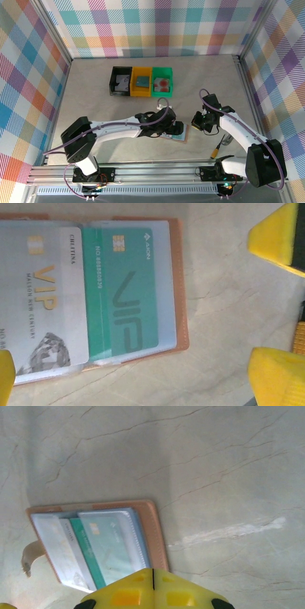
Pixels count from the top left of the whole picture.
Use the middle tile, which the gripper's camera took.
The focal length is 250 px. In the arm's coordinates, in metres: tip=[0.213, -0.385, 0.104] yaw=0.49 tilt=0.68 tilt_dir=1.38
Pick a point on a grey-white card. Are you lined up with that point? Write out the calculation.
Grey-white card: pixel (36, 298)
Spot straight below the gripper: (77, 330)
Error right in the image ≈ -0.025 m
Error up in the image ≈ 0.020 m
Image right, in the arm's axes = (cos(yaw), sin(yaw)) = (cos(0.49), sin(0.49)) = (0.882, 0.471)
Image up, in the arm's axes = (-sin(yaw), cos(yaw)) = (-0.471, 0.882)
Move = error right * image right + error up * image up = -0.025 * (0.882, 0.471) + 0.020 * (-0.471, 0.882) = (-0.031, 0.006) m
Goal = tip + move = (0.213, -0.385) + (-0.031, 0.006) = (0.182, -0.379) m
Length of the move = sqrt((-0.031)^2 + 0.006^2) = 0.032 m
Lined up (within 0.02 m)? 0.032 >= 0.02, so no
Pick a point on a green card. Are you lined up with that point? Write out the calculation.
Green card: pixel (125, 298)
Spot straight below the gripper: (77, 330)
Error right in the image ≈ 0.034 m
Error up in the image ≈ 0.018 m
Image right, in the arm's axes = (cos(yaw), sin(yaw)) = (cos(0.49), sin(0.49)) = (0.882, 0.471)
Image up, in the arm's axes = (-sin(yaw), cos(yaw)) = (-0.471, 0.882)
Move = error right * image right + error up * image up = 0.034 * (0.882, 0.471) + 0.018 * (-0.471, 0.882) = (0.022, 0.032) m
Goal = tip + move = (0.213, -0.385) + (0.022, 0.032) = (0.235, -0.353) m
Length of the move = sqrt(0.022^2 + 0.032^2) = 0.039 m
Lined up (within 0.02 m)? 0.039 >= 0.02, so no
